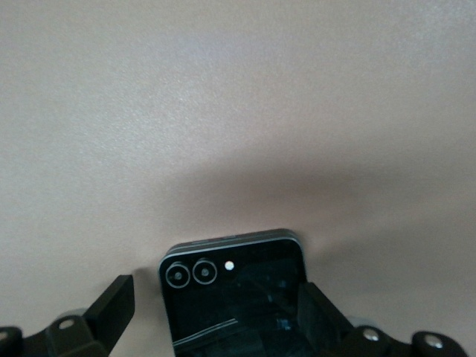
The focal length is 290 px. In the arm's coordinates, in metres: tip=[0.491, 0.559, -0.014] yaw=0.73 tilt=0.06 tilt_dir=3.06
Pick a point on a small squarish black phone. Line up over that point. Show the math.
Small squarish black phone: at (236, 297)
Where the gripper would land: (220, 284)
Error right in the image ≈ 0.009 m
Error up in the image ≈ 0.000 m
Image right, in the arm's axes = (cos(yaw), sin(yaw)) = (cos(0.73), sin(0.73)) = (0.745, 0.667)
Image up, in the arm's axes = (-sin(yaw), cos(yaw)) = (-0.667, 0.745)
Move = error right × image right + error up × image up = 0.009 × (0.745, 0.667) + 0.000 × (-0.667, 0.745) = (0.007, 0.006) m
Goal = tip + move = (0.491, 0.559) + (0.007, 0.006) = (0.498, 0.565) m
Distance to move = √(0.007² + 0.006²) = 0.009 m
Lined up before the move (within 0.02 m)? 0.009 < 0.02, so yes
